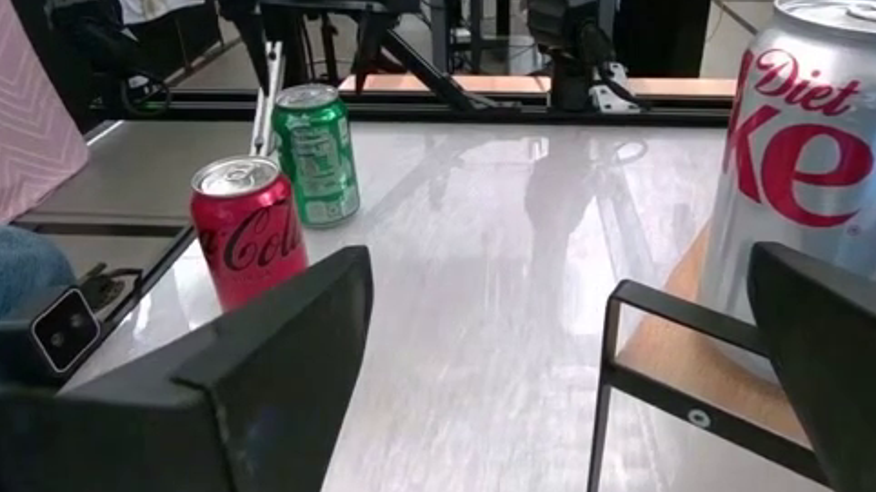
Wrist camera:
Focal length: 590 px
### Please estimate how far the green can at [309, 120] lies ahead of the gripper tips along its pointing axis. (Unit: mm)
402 mm in the pointing direction.

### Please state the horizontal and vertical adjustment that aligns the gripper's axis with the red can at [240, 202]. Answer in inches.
The gripper should go 7.4 in left and 3.5 in down.

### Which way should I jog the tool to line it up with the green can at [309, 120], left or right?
Confirmed: left.

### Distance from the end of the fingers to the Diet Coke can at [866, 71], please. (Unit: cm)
My estimate: 9.9 cm.

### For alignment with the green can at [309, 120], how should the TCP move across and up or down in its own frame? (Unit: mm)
Shift 188 mm left and 72 mm down.

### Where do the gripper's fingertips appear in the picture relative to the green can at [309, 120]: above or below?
The gripper's fingertips appear below the green can at [309, 120] in the picture.

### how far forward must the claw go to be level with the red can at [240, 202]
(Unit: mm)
Still 255 mm.

